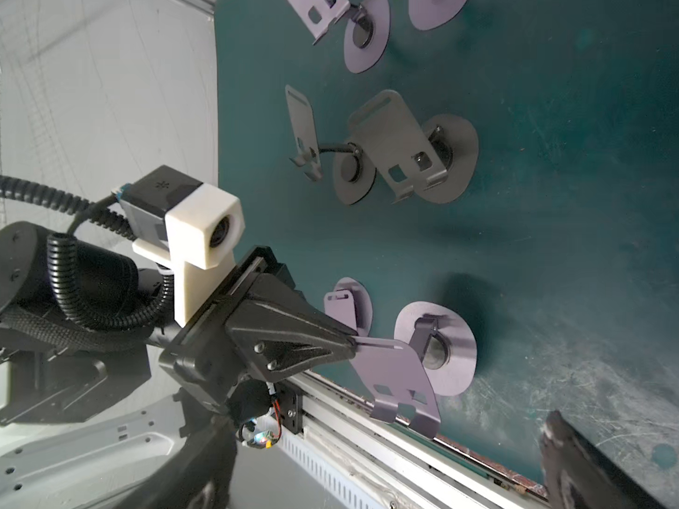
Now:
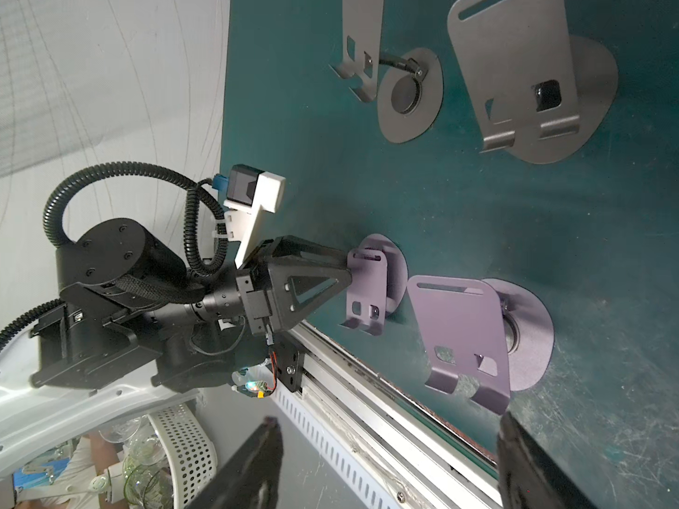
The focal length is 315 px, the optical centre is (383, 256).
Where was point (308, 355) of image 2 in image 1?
[305, 396]
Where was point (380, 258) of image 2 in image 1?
[348, 296]
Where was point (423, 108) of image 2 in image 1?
[364, 175]
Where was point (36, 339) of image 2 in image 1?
moved
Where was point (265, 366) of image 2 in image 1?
[269, 416]
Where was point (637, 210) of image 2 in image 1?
[506, 225]
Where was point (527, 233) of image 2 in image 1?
[445, 255]
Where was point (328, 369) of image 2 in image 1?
[323, 405]
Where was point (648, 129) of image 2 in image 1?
[501, 169]
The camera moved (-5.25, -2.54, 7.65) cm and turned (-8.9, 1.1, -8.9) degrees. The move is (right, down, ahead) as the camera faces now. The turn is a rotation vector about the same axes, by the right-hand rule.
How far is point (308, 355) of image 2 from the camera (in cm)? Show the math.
In image 1: (305, 396)
Lens distortion: small, but non-square pixels can throw off triangulation
Estimated depth ≈ 45.7 cm
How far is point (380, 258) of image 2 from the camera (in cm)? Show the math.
In image 1: (348, 296)
Lens distortion: small
With the camera's turn undone = (348, 296) rotated by (8.9, -1.1, 8.9) degrees = (340, 241)
Parallax in x = 340 − 380 = -40 px
Pixels from centre = 340 − 383 = -43 px
Depth = (focal length × move right − pixels from centre × move ahead) ÷ parallax = (315 × (-5.25) − (-43) × 7.65) ÷ (-40) = (-1653.75 − (-328.95)) ÷ (-40) = -1324.8 ÷ (-40) = 33.1 cm
